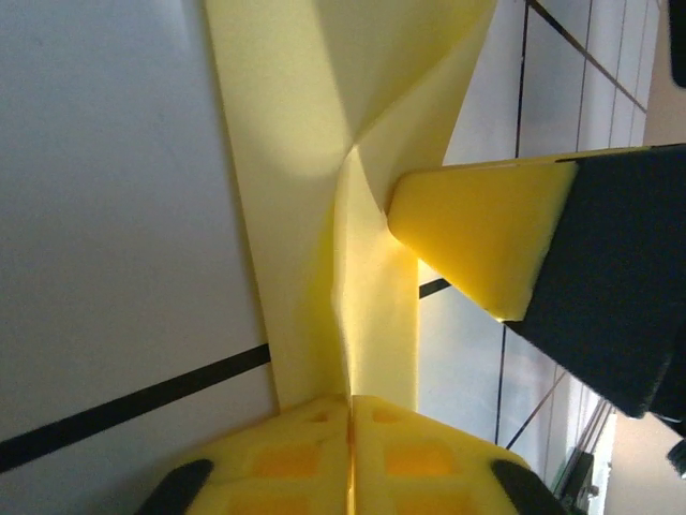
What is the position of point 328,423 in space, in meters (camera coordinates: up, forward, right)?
(-0.029, 0.076, -0.002)

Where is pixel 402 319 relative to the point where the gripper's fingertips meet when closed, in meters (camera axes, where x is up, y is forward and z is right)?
(0.018, 0.023, 0.015)

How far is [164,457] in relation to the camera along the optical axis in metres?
0.068

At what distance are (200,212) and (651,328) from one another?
0.275 ft

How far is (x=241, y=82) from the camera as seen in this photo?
70mm

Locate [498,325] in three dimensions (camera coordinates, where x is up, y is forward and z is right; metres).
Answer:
(-0.028, 0.179, 0.067)

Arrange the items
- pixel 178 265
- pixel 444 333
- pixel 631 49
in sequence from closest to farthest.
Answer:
pixel 178 265 < pixel 444 333 < pixel 631 49

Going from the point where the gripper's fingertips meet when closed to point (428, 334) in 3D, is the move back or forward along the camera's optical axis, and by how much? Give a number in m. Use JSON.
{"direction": "forward", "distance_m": 0.038}

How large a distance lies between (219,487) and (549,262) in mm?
69

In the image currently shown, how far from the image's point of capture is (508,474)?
0.060 m

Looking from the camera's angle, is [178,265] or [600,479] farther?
[600,479]

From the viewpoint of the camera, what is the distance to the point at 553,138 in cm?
20.7

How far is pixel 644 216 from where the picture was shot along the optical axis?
75mm

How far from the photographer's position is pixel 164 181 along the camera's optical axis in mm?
62

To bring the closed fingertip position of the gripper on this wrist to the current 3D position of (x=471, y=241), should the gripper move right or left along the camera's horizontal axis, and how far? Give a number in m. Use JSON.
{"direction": "right", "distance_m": 0.026}

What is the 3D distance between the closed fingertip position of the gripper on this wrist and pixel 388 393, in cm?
2.5

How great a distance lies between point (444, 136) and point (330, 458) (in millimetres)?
89

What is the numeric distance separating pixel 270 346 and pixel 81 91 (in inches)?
2.03

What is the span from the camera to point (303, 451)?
0.072m

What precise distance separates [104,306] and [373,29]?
0.258 feet

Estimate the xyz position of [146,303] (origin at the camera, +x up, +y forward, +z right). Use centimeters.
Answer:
(-0.6, 6.3, -2.9)

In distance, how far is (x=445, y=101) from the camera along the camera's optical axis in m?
0.116

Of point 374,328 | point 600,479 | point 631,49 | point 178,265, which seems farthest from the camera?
point 600,479

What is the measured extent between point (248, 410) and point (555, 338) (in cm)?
6.2

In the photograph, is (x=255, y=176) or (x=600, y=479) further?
(x=600, y=479)

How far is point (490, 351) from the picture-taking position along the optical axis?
0.575 feet

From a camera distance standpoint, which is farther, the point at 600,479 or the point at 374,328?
the point at 600,479
